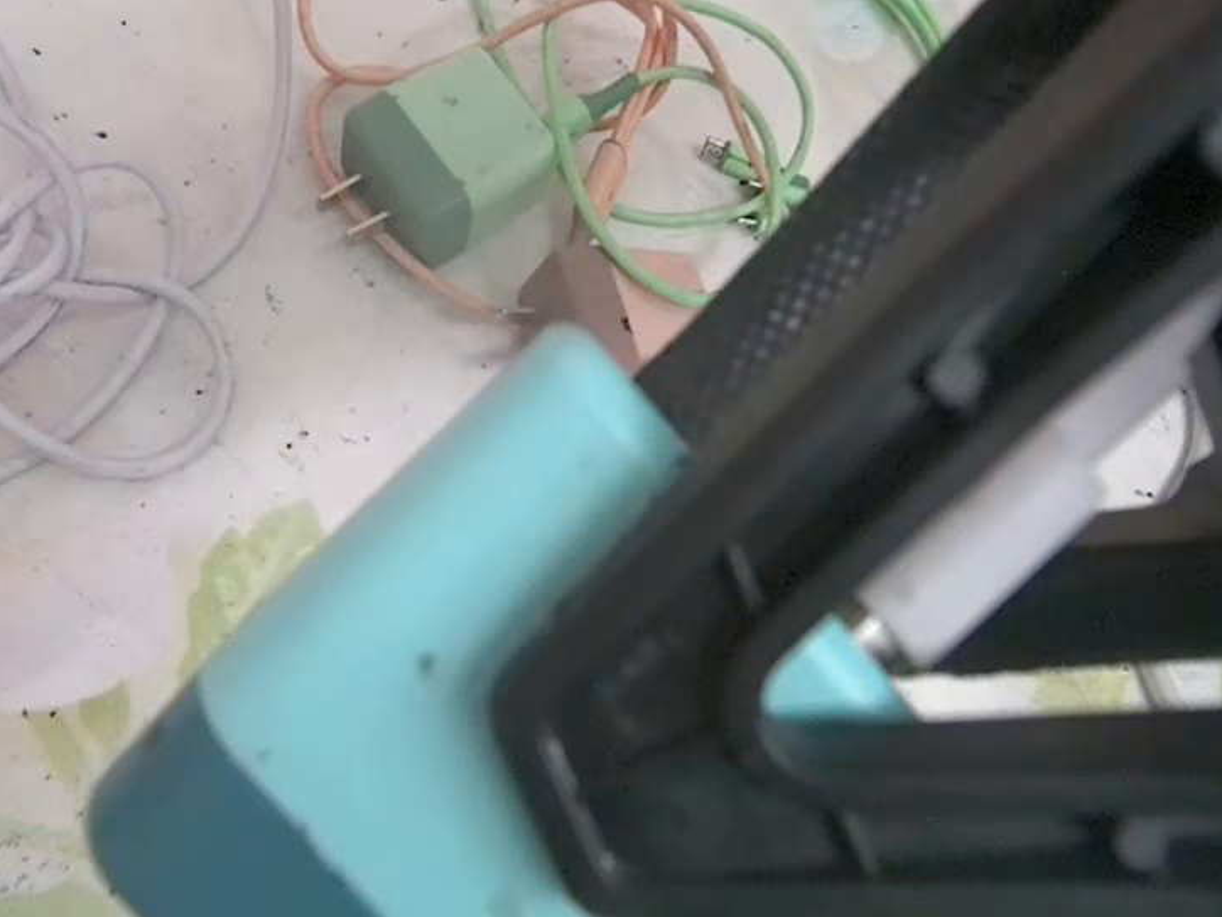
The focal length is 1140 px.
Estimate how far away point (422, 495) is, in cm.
6.8
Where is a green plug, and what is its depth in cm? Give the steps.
Pixel: (436, 171)
Edge pixels: (367, 205), (536, 106)
Apparent span = √((536 - 367)² + (205 - 106)²) = 196 px
Actual span ≈ 5.2 cm
Distance from the camera = focal length × actual span / apparent span = 1140 × 5.2 / 196 = 30.2 cm
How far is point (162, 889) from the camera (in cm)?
7.0
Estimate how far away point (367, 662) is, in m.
0.067
